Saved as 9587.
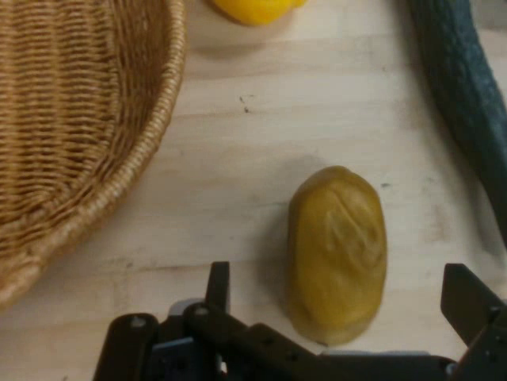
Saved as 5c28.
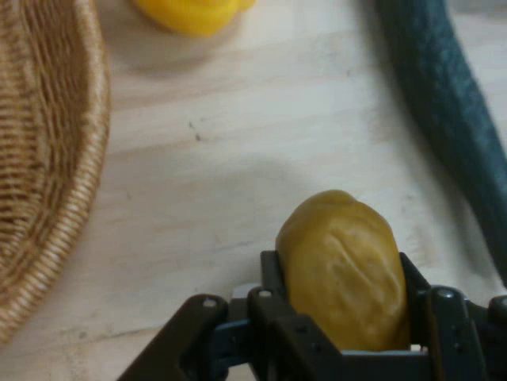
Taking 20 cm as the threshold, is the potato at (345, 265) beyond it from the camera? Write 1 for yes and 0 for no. 0
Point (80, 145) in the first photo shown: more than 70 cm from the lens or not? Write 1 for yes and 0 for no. 0
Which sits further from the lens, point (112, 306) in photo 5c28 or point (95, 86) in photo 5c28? Point (112, 306) in photo 5c28.
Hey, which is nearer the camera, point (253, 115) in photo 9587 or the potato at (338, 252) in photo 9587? The potato at (338, 252) in photo 9587.
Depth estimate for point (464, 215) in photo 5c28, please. About 26.6 cm.
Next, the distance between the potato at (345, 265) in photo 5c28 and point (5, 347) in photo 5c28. About 18.5 cm.
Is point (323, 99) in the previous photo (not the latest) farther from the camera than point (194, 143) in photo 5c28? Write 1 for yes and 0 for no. 1
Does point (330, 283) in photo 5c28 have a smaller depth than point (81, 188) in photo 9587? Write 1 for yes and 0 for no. 1
